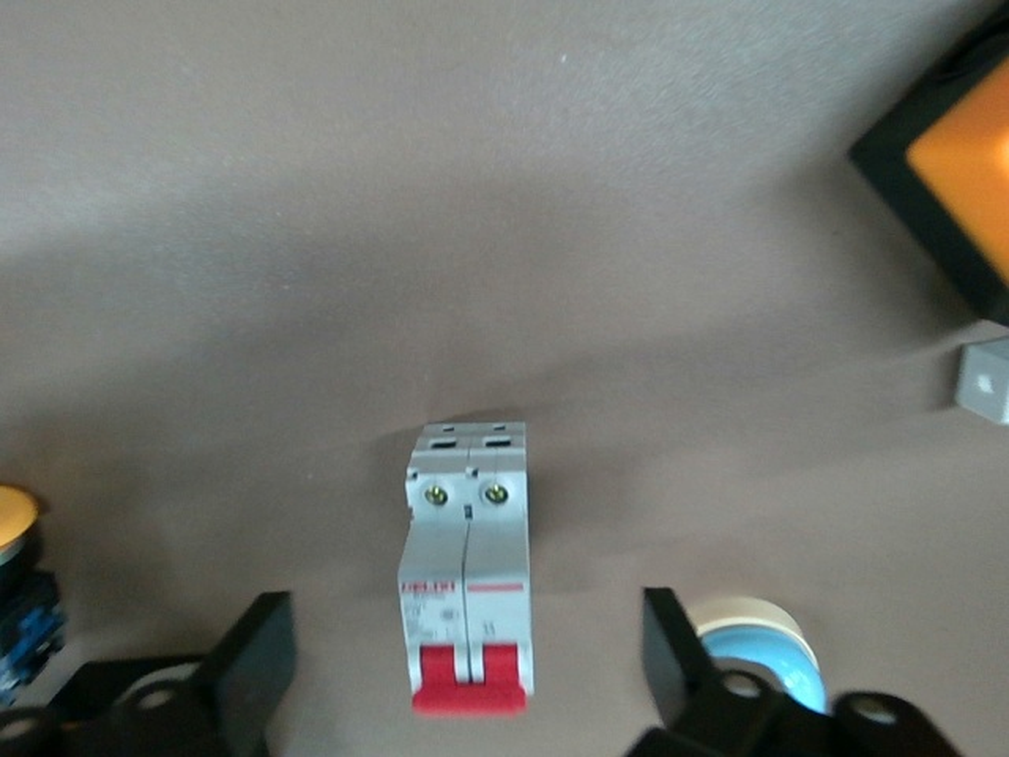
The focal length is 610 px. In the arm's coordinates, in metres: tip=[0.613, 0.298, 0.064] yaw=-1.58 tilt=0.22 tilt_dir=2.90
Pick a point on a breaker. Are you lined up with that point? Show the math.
Breaker: at (470, 568)
Going straight down, the gripper lands at: (470, 586)
Error right in the image ~ 0.000 m
Error up in the image ~ 0.004 m
Image right, in the arm's axes = (cos(yaw), sin(yaw)) = (cos(-1.58), sin(-1.58)) = (-0.009, -1.000)
Image up, in the arm's axes = (-sin(yaw), cos(yaw)) = (1.000, -0.009)
Move = error right * image right + error up * image up = 0.000 * (-0.009, -1.000) + 0.004 * (1.000, -0.009) = (0.004, 0.000) m
Target = tip + move = (0.613, 0.298) + (0.004, 0.000) = (0.617, 0.298) m
Distance to move = sqrt(0.004**2 + 0.000**2) = 0.004 m
Lined up (within 0.02 m)? 0.004 < 0.02, so yes
